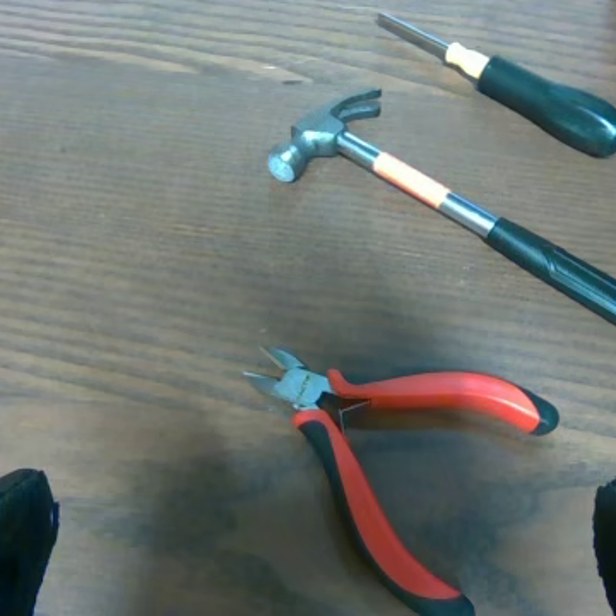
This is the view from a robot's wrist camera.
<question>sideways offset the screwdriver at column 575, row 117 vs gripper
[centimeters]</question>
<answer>11.5 cm right.</answer>
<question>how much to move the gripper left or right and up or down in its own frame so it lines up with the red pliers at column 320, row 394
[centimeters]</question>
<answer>0.2 cm left and 3.9 cm down.</answer>
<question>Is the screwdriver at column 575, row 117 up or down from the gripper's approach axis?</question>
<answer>Up.</answer>
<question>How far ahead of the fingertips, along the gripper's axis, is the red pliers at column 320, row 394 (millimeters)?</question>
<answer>90 mm.</answer>
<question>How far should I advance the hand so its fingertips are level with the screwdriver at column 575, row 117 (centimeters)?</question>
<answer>20.0 cm.</answer>
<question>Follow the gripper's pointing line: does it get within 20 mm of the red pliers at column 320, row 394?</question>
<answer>Nope.</answer>
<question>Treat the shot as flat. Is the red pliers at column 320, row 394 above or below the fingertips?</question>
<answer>Above.</answer>
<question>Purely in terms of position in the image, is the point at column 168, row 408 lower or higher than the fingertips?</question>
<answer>Higher.</answer>
